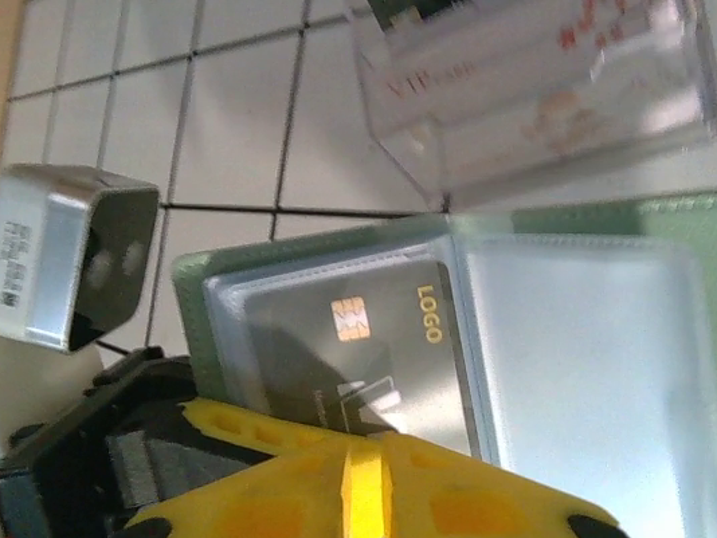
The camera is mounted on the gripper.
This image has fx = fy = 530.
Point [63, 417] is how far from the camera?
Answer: That's 133 mm.
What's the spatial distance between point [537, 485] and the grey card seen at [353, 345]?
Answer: roughly 72 mm
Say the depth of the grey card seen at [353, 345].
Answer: Roughly 138 mm.
